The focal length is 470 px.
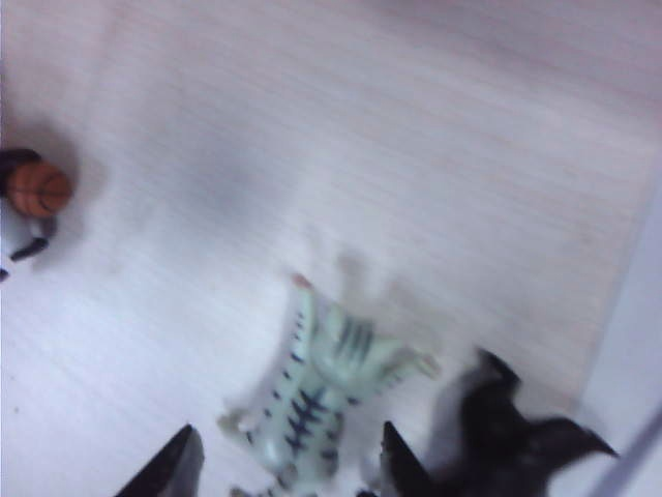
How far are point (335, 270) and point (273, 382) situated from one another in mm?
38

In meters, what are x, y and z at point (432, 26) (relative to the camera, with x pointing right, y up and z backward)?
(0.024, 0.056, -0.119)

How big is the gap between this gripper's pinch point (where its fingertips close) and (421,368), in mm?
45

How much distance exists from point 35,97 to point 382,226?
0.379 ft

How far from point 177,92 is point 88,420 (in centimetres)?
10.8

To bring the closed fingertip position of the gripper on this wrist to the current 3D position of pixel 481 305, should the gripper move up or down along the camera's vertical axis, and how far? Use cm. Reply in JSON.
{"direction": "up", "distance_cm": 2.2}

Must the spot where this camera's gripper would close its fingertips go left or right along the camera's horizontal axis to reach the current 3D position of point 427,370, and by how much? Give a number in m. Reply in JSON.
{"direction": "right", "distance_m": 0.033}

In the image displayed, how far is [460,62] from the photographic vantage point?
0.390 ft

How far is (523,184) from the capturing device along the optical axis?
11.8 cm

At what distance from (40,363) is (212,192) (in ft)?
0.277

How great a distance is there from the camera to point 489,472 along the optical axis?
0.113m

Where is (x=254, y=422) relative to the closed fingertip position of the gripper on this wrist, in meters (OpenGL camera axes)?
(-0.015, -0.015, -0.045)

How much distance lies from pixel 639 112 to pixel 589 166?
16 mm

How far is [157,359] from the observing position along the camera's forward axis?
146 millimetres

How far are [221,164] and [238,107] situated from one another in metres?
0.017

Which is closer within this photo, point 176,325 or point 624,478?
point 624,478

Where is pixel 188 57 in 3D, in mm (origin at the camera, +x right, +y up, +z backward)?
(-42, 54, -135)

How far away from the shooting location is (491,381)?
0.123 meters

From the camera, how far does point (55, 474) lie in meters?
0.159

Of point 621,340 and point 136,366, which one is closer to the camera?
point 621,340

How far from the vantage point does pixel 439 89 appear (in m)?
0.120

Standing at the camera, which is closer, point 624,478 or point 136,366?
point 624,478

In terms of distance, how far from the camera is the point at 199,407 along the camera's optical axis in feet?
0.473

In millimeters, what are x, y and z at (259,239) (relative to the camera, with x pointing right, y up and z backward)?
(-22, 2, -135)

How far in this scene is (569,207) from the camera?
11.6 centimetres
